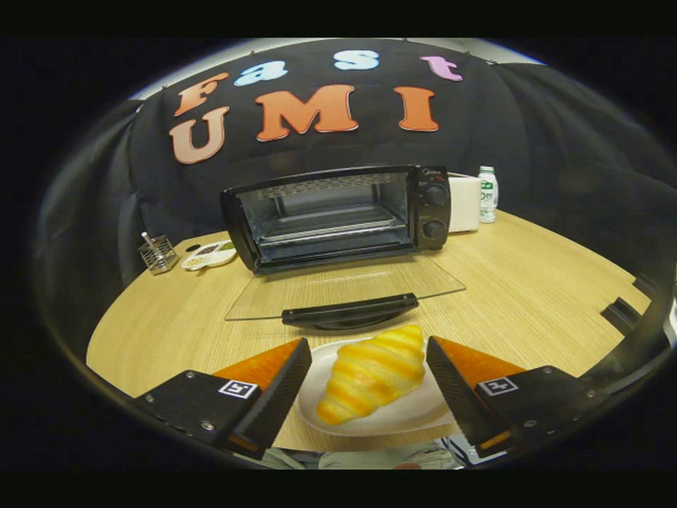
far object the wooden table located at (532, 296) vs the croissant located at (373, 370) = The wooden table.
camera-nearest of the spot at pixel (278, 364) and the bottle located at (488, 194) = The spot at pixel (278, 364).
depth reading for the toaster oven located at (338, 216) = 521 millimeters.
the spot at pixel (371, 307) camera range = 249 millimeters.
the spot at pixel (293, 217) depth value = 552 millimeters.
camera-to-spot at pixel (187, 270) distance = 490 millimeters.
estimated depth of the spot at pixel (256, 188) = 327 millimeters.
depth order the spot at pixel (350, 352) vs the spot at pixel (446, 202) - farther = The spot at pixel (446, 202).
